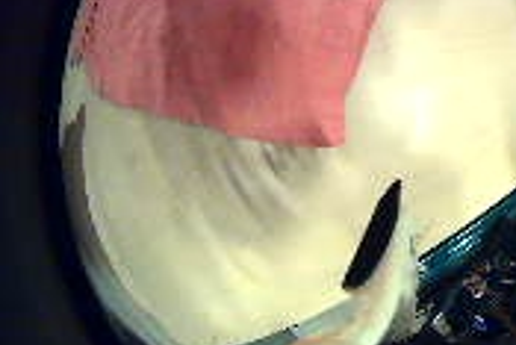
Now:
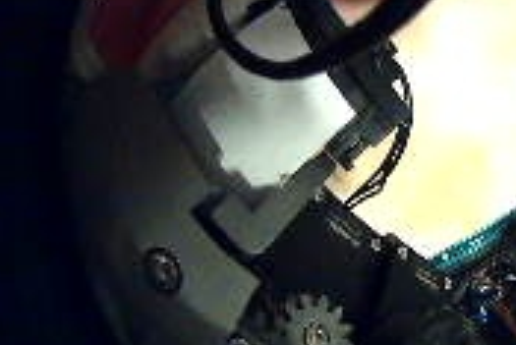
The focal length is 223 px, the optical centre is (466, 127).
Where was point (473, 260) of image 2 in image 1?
[456, 268]
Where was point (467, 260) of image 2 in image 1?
[449, 269]
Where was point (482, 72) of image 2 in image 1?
[423, 68]
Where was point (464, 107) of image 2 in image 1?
[408, 108]
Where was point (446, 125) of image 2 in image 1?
[390, 129]
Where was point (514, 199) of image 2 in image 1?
[484, 201]
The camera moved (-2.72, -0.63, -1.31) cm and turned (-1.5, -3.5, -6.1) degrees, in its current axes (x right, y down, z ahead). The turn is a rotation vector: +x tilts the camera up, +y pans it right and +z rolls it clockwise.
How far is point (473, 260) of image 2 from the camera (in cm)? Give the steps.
In image 1: (456, 268)
Lens distortion: too large to triangulate
Depth ~ 30.3 cm
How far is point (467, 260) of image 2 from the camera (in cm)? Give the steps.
In image 1: (449, 269)
Lens distortion: too large to triangulate
Depth ~ 29.7 cm
